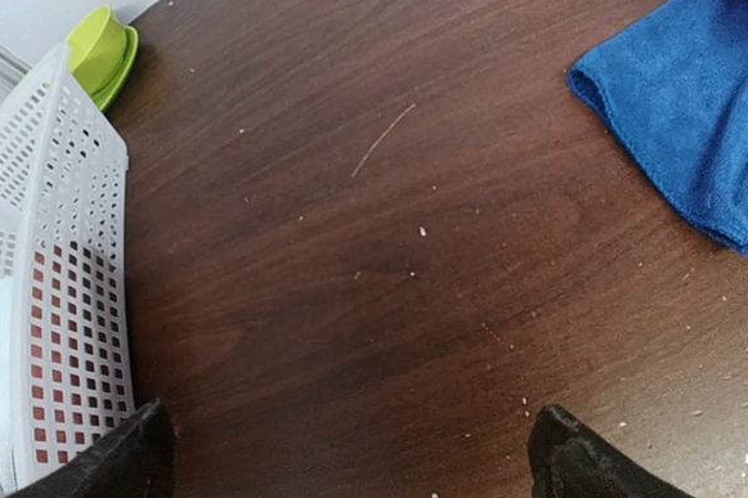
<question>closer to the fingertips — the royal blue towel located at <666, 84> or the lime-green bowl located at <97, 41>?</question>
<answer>The royal blue towel.</answer>
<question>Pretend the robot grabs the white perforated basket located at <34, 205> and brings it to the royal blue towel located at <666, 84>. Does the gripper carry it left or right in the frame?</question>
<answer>Right.</answer>
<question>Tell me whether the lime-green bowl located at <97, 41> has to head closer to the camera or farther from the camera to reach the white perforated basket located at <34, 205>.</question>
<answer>Closer.</answer>
